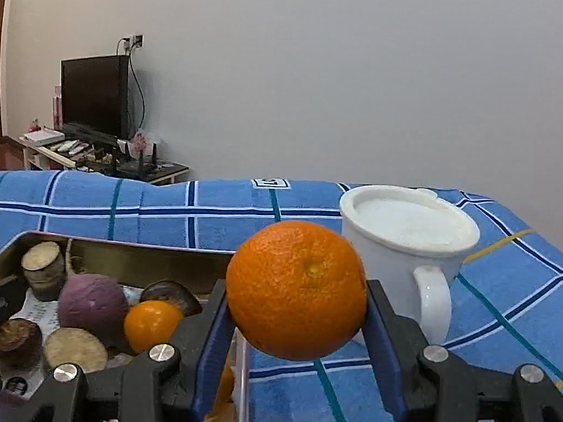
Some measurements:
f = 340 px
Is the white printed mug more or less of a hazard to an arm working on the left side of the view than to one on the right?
Less
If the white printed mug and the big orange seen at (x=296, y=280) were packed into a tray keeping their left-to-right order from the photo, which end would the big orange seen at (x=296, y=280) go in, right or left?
Left
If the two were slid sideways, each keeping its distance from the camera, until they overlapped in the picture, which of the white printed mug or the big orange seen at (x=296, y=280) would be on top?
The big orange
